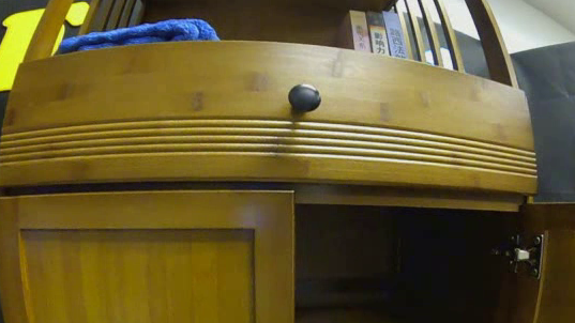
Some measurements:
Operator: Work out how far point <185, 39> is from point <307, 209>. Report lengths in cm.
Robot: Roughly 44.3 centimeters.
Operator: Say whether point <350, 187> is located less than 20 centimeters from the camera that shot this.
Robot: No.
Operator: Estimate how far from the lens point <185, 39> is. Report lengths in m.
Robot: It's 0.339 meters away.
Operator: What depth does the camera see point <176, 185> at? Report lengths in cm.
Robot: Estimated at 27.1 centimeters.
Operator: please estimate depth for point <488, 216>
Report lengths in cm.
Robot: Approximately 38.8 centimeters.
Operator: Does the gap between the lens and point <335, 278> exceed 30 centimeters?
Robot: Yes.
